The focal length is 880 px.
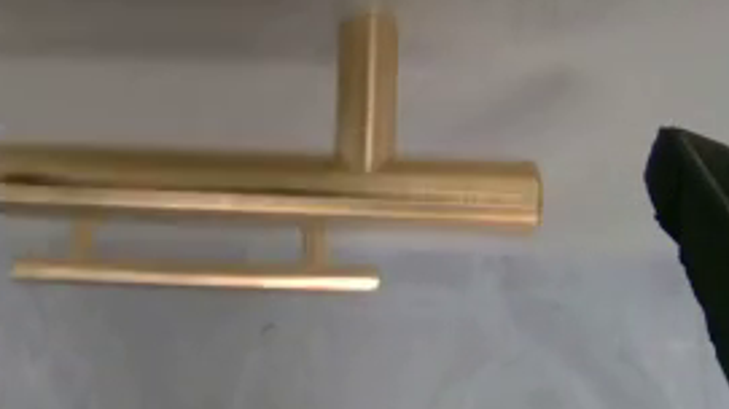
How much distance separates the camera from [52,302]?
526 mm

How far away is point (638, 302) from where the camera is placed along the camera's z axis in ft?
1.83

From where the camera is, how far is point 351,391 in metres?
0.54

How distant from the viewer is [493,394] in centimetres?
54.3

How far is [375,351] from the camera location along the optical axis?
540mm

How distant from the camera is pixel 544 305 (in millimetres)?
554

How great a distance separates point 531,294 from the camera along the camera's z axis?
0.55m
